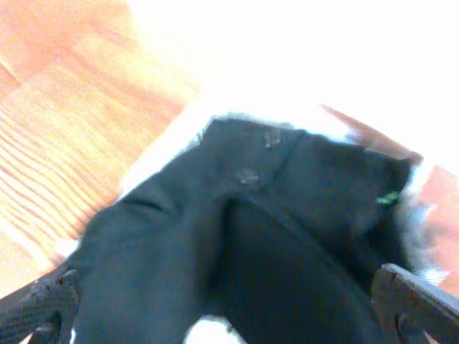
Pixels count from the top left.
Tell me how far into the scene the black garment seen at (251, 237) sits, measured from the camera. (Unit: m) Relative to the camera, the black garment sits at a depth of 0.165 m.
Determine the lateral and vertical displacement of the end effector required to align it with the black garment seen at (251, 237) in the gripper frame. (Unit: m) The in-plane displacement from the gripper axis to the black garment seen at (251, 237) amounts to 0.014 m right and 0.031 m down.
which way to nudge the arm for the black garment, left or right With the gripper as reference, the black garment sits to the right.
